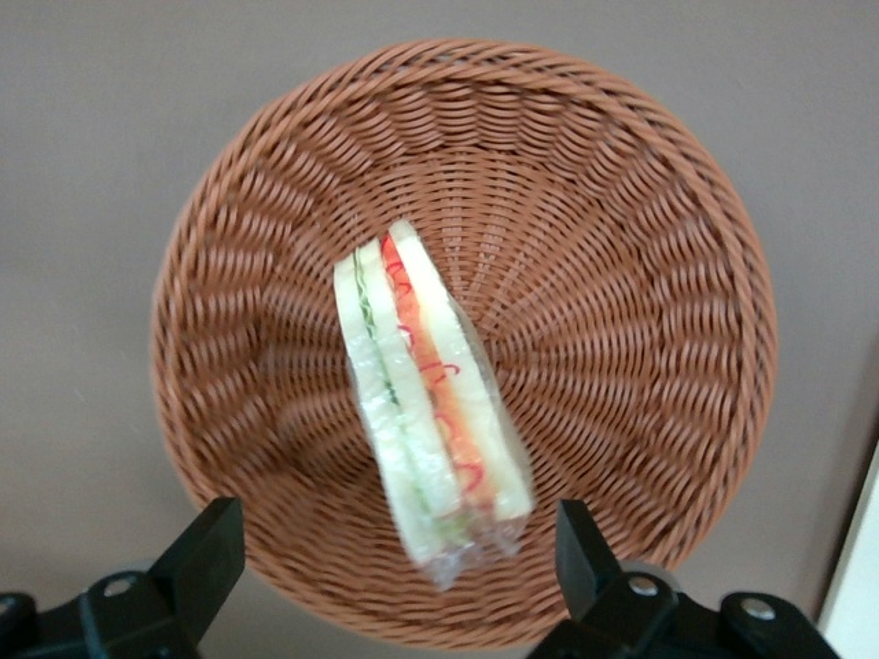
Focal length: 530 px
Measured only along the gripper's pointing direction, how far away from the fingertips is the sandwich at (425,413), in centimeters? About 3.1 centimeters.
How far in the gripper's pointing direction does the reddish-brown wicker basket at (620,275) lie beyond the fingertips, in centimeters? About 13.2 centimeters.
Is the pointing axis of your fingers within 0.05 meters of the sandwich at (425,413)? Yep.
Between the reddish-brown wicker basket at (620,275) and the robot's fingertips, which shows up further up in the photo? The reddish-brown wicker basket at (620,275).
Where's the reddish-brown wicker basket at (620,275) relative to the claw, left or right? Right.
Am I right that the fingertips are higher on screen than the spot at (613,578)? Yep.
